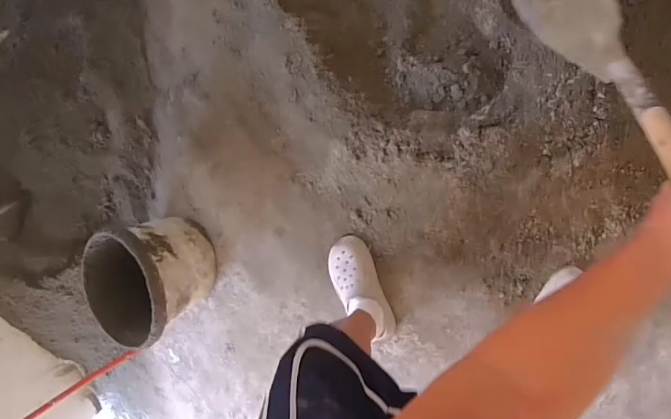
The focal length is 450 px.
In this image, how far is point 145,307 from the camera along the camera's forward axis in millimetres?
1010

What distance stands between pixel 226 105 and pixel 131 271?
0.494 metres

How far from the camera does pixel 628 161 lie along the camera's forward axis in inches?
30.36

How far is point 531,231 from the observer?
90.0 cm

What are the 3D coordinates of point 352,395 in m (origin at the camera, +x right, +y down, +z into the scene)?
(0.015, 0.267, 0.618)

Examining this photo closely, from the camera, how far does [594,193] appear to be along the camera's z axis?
2.670 feet

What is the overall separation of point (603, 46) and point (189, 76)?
1.065m

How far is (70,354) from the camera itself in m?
1.712

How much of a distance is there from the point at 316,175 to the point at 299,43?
0.317m

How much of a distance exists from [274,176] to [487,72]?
59.1 cm

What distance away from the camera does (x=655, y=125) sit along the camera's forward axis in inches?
15.97

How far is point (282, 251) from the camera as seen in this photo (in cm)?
120.8

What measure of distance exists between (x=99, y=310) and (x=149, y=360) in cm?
52.7

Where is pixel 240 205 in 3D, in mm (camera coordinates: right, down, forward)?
(-267, -15, 1242)

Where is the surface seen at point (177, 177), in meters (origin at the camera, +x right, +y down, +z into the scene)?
(-0.484, -0.104, 1.299)

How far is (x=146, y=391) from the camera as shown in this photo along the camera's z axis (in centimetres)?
162.0

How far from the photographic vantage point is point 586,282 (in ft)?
0.968
